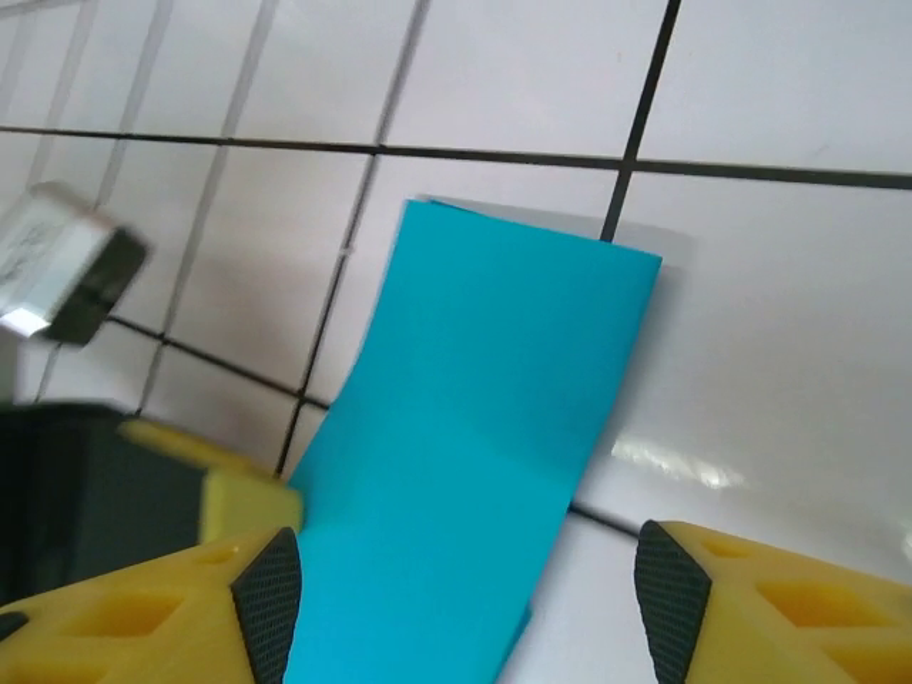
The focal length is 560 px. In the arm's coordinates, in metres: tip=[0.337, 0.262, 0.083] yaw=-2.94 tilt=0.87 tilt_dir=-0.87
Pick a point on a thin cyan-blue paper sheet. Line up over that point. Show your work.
Thin cyan-blue paper sheet: pixel (438, 473)
Where the gripper would land: (596, 534)
Offset right in the picture ~ -0.047 m
Offset up in the picture ~ 0.018 m
Picture right, in the arm's axes = (cos(yaw), sin(yaw)) = (cos(-2.94), sin(-2.94)) = (-0.980, -0.200)
Picture up, in the arm's axes = (-sin(yaw), cos(yaw)) = (0.200, -0.980)
Move = offset right * picture right + offset up * picture up = -0.047 * (-0.980, -0.200) + 0.018 * (0.200, -0.980) = (0.050, -0.008) m
Target = tip + move = (0.337, 0.262) + (0.050, -0.008) = (0.387, 0.254) m
Length of the move = sqrt(0.050**2 + (-0.008)**2) = 0.051 m
Already lined up (within 0.02 m)? 0.051 >= 0.02, so no
